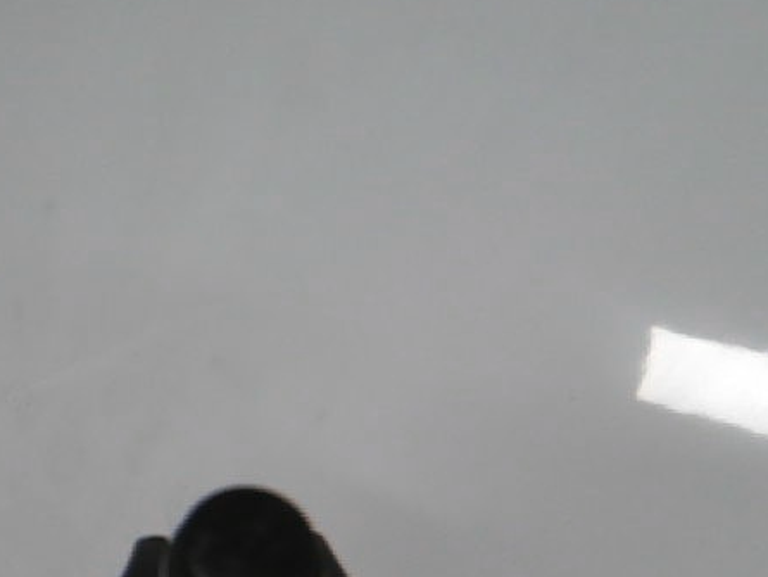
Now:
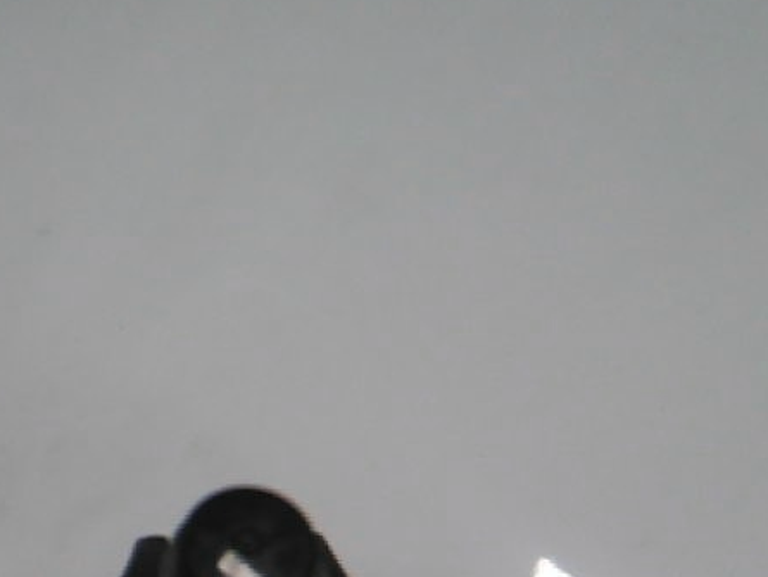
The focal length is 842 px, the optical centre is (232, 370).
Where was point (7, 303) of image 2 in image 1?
[37, 279]
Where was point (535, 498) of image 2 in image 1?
[506, 323]
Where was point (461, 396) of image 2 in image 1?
[429, 250]
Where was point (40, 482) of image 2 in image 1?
[106, 423]
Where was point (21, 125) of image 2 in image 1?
[0, 110]
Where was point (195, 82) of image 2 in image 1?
[136, 17]
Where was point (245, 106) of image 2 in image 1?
[186, 27]
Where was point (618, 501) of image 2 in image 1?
[577, 305]
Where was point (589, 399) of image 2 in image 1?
[540, 220]
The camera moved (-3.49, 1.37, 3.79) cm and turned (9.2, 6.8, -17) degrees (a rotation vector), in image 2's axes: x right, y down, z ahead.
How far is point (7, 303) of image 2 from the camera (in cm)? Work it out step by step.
Same point in image 1: (37, 279)
Lens distortion: small
With the camera's turn undone = (37, 279) rotated by (-9.2, -6.8, 17) degrees = (-52, 343)
Shift in x = -52 - 7 = -59 px
Pixels from centre = -52 - 232 = -284 px
Depth = (focal length · move right - pixels from centre · move ahead) / shift = (842 · (-3.49) - (-284) · 3.79) / (-59) = (-2938.58 - (-1076.36)) / (-59) = -1862.22 / (-59) = 31.6 cm
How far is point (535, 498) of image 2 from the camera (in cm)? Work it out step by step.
Same point in image 1: (506, 323)
Lens distortion: small
With the camera's turn undone = (506, 323) rotated by (-9.2, -6.8, 17) degrees = (385, 522)
Shift in x = 385 - 535 = -150 px
Pixels from centre = 385 - 232 = 153 px
Depth = (focal length · move right - pixels from centre · move ahead) / shift = (842 · (-3.49) - 153 · 3.79) / (-150) = (-2938.58 - 579.87) / (-150) = -3518.45 / (-150) = 23.5 cm
